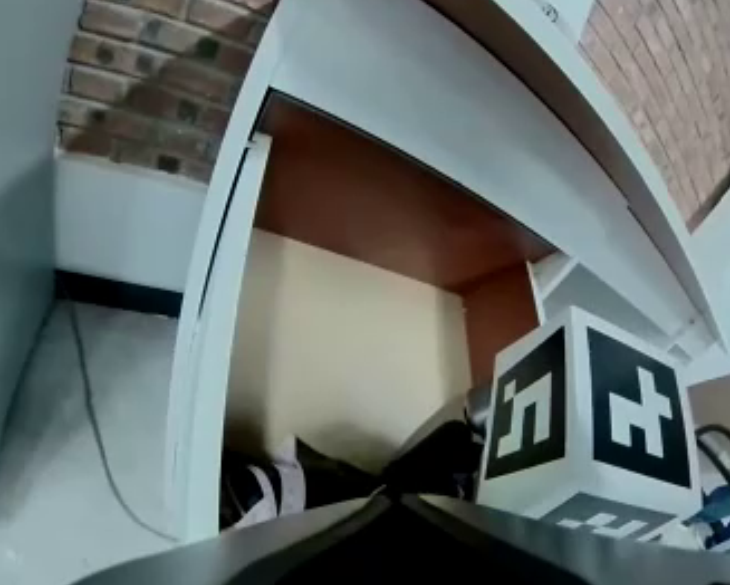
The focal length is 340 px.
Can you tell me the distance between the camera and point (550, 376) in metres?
0.127

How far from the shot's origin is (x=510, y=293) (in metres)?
0.353

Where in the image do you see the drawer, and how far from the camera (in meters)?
(340, 307), 0.312 meters

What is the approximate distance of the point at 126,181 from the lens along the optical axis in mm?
609

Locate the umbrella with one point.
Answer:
(340, 470)

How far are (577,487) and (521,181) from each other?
0.720 ft

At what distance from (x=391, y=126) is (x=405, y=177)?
57mm

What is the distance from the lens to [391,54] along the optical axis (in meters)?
0.167

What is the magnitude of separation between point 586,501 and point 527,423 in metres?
0.042

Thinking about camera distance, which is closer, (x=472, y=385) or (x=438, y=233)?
(x=438, y=233)

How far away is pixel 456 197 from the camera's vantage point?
0.874ft

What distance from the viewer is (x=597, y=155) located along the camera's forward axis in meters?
0.223

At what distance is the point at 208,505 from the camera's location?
0.121m

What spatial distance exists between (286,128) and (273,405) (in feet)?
0.636

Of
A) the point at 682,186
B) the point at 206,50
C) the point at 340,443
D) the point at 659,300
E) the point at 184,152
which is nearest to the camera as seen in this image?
the point at 340,443

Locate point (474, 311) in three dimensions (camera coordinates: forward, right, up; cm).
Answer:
(39.0, 13.0, -2.1)

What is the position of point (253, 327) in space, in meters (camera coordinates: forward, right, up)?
(0.260, -0.088, -0.026)

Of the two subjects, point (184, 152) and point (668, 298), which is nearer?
point (668, 298)

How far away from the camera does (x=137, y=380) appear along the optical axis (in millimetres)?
650
